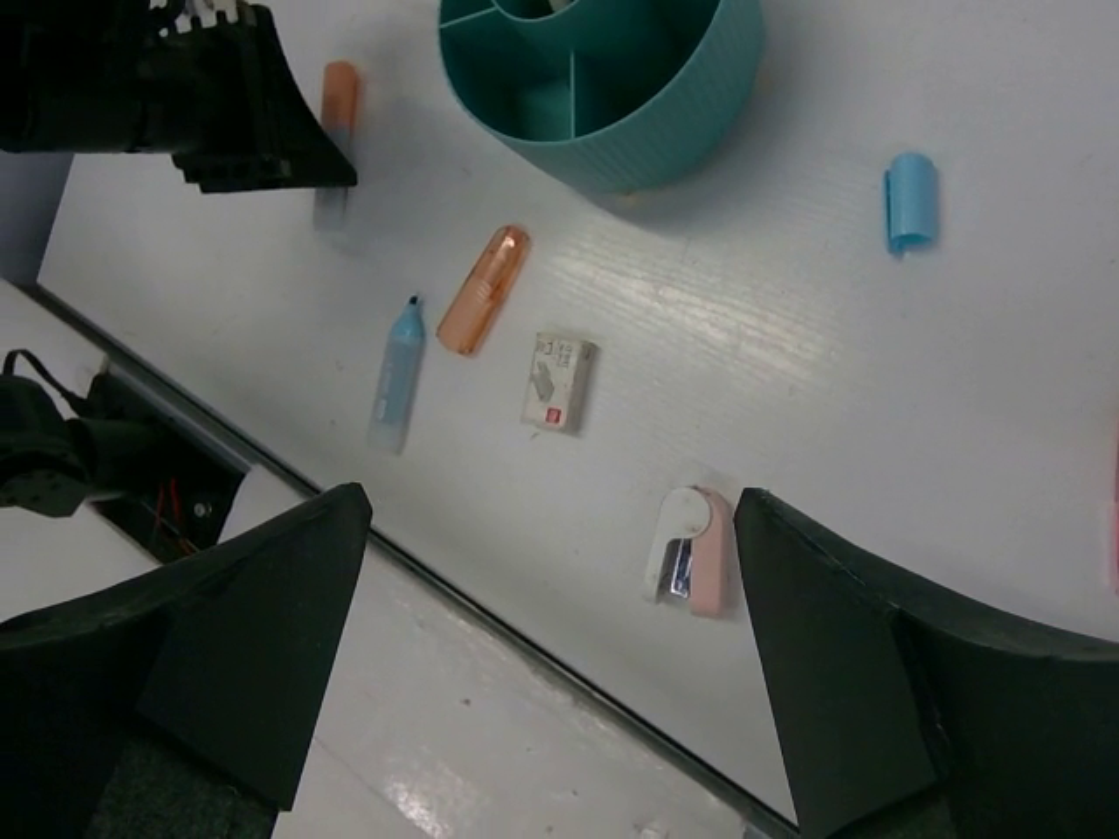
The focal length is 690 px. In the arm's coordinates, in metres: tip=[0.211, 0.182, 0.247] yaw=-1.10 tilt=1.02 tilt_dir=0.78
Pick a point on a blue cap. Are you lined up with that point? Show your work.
Blue cap: pixel (911, 191)
Spot straight below the gripper: (763, 482)
Gap right in the image ≈ 0.073 m
Gap up in the image ≈ 0.135 m
Image right, in the arm's axes = (cos(yaw), sin(yaw)) = (cos(-1.10), sin(-1.10)) = (0.454, -0.891)
Image up, in the arm's axes = (-sin(yaw), cos(yaw)) = (0.891, 0.454)
Move = gap right · image right + gap up · image up = 0.073 · (0.454, -0.891) + 0.135 · (0.891, 0.454) = (0.153, -0.004) m
Goal = tip + move = (0.211, 0.182) + (0.153, -0.004) = (0.364, 0.178) m
Distance to move = √(0.153² + (-0.004)²) = 0.153 m
Lined up (within 0.02 m)? 0.153 ≥ 0.02, so no
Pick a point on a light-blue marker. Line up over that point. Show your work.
Light-blue marker: pixel (406, 339)
Spot straight below the gripper: (763, 482)
Gap right in the image ≈ -0.224 m
Gap up in the image ≈ 0.089 m
Image right, in the arm's axes = (cos(yaw), sin(yaw)) = (cos(-1.10), sin(-1.10)) = (0.454, -0.891)
Image up, in the arm's axes = (-sin(yaw), cos(yaw)) = (0.891, 0.454)
Move = gap right · image right + gap up · image up = -0.224 · (0.454, -0.891) + 0.089 · (0.891, 0.454) = (-0.022, 0.240) m
Goal = tip + move = (0.211, 0.182) + (-0.022, 0.240) = (0.189, 0.422) m
Distance to move = √((-0.022)² + 0.240²) = 0.241 m
Lined up before the move (within 0.02 m)? 0.241 ≥ 0.02, so no
